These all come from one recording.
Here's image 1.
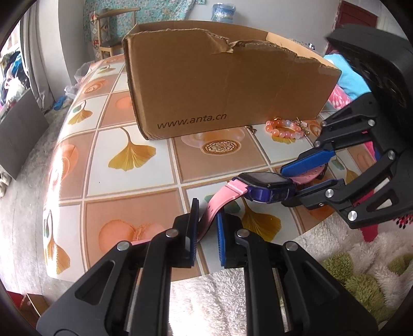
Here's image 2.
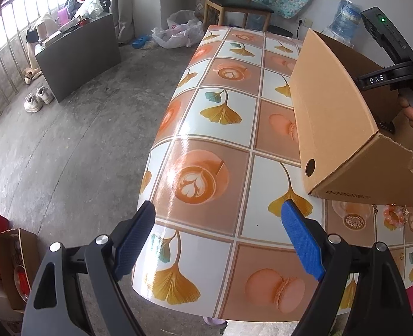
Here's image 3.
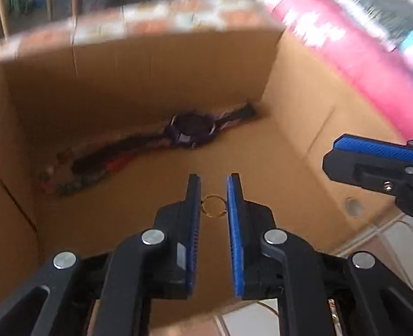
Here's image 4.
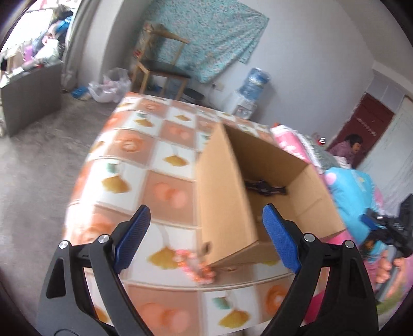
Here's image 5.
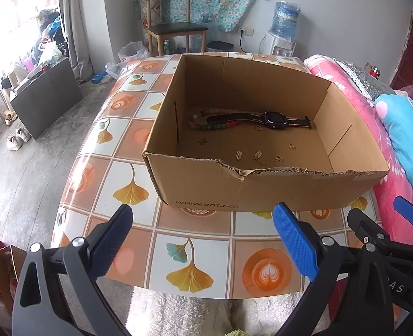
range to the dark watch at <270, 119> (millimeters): 310
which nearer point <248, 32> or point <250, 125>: point <250, 125>
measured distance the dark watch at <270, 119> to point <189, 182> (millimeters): 231
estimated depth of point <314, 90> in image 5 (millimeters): 276
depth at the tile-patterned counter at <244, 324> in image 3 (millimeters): 201
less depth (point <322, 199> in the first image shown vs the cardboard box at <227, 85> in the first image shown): point <322, 199> in the first image shown
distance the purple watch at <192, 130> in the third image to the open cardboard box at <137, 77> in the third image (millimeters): 77
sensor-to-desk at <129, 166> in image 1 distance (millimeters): 141
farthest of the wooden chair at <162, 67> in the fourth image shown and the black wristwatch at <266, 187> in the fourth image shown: wooden chair
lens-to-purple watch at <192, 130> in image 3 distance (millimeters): 291
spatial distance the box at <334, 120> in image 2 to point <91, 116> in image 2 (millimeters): 1016
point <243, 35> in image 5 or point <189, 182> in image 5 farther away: point <243, 35> in image 5
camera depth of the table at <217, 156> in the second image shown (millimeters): 190
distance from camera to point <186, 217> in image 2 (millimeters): 159
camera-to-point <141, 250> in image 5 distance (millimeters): 182
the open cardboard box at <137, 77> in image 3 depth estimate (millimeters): 252
